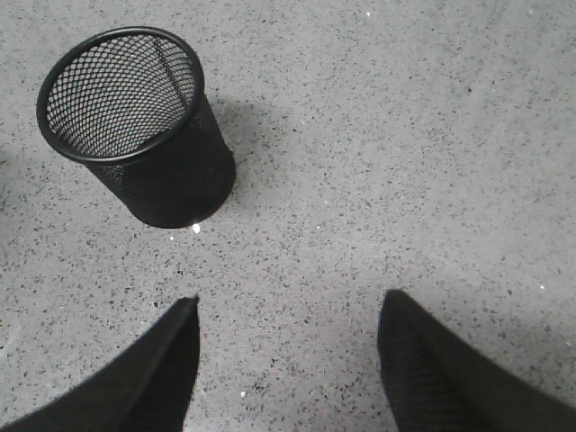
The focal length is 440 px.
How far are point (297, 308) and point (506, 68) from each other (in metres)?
0.236

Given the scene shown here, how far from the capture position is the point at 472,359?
0.261 feet

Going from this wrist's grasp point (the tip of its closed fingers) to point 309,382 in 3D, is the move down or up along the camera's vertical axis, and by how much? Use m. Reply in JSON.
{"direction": "down", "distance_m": 0.070}

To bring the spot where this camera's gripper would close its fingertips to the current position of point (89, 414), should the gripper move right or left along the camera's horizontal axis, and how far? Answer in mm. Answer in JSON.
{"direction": "left", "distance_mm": 31}

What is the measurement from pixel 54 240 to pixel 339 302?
0.659 ft

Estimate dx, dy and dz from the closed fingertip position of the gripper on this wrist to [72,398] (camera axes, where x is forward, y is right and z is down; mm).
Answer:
(-47, -35, -1)

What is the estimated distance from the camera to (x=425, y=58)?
0.344 meters

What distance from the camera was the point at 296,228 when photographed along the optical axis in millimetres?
296

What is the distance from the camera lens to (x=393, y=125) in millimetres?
322

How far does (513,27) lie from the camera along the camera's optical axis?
0.348 meters

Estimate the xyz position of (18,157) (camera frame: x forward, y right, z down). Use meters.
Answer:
(0.340, -0.209, -0.037)

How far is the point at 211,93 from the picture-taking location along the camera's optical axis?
0.349 meters

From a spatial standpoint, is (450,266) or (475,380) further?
(450,266)

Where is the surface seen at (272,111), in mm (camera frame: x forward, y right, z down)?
(337, -15, -73)

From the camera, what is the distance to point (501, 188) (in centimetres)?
29.4

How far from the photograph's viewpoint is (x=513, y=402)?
66 mm

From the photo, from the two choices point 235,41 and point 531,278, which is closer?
point 531,278

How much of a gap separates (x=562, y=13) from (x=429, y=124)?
0.151m

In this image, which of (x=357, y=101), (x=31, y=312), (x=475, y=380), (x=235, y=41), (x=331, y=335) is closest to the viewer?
(x=475, y=380)

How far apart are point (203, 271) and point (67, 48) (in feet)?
0.801

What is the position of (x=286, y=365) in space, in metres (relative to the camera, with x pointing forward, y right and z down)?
(0.261, -0.003, 0.094)

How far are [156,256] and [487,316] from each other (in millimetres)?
211

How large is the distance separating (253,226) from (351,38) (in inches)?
7.02

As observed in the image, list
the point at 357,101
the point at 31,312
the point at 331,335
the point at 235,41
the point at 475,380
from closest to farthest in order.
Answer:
the point at 475,380
the point at 331,335
the point at 31,312
the point at 357,101
the point at 235,41

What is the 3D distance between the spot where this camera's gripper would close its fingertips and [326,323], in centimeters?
15.7

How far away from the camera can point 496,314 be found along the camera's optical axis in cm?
26.1
